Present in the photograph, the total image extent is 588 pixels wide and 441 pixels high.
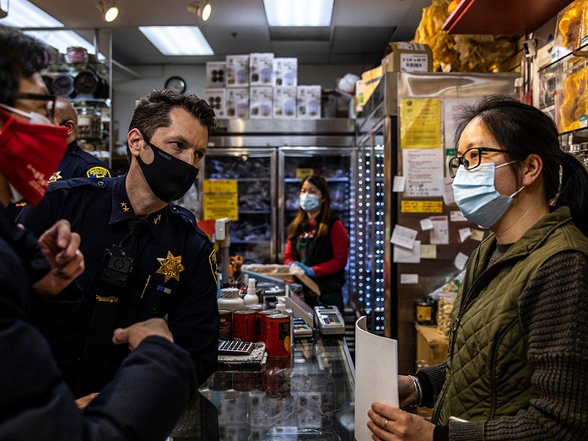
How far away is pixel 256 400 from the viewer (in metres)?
2.11

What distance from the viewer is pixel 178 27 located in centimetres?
649

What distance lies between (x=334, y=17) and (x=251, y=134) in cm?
160

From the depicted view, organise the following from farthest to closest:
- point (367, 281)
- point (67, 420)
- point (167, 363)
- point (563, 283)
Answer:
point (367, 281) → point (563, 283) → point (167, 363) → point (67, 420)

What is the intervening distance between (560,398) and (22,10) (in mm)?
6232

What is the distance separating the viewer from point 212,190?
664 centimetres

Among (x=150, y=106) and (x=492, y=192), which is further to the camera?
(x=150, y=106)

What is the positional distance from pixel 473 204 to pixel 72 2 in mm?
5109

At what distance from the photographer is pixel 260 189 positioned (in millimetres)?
6891

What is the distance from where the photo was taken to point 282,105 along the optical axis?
651cm

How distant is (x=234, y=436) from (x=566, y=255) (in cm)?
119

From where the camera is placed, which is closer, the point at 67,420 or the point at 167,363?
the point at 67,420

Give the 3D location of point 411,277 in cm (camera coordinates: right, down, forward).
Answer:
(90, 44, 425)

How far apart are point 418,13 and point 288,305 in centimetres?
419

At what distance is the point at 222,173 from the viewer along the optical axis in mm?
6725

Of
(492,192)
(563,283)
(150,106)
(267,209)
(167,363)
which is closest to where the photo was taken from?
(167,363)

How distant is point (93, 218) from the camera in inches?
71.7

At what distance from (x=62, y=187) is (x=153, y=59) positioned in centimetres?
682

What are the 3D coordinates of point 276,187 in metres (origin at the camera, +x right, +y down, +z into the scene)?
(-0.21, -0.39, 6.54)

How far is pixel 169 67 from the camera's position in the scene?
837cm

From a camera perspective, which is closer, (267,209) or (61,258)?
(61,258)

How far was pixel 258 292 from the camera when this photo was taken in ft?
11.0

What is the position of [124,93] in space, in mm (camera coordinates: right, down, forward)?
(-2662, -1999, 8544)
